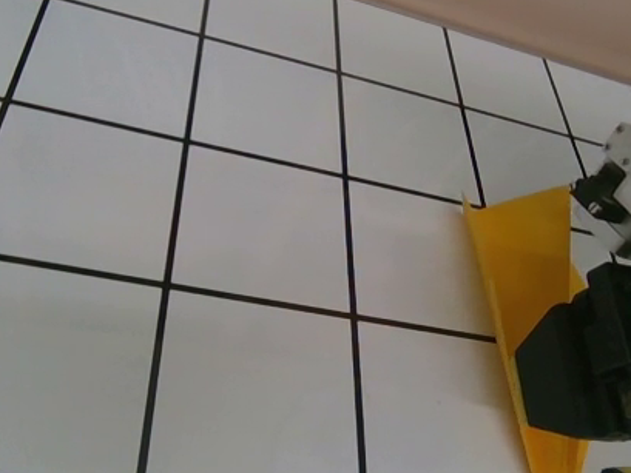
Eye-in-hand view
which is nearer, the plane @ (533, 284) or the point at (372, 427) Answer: point at (372, 427)
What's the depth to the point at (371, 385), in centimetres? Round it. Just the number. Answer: 30
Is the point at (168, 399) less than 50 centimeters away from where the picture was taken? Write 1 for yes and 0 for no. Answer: 1
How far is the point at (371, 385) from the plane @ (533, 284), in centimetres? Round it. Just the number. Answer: 12
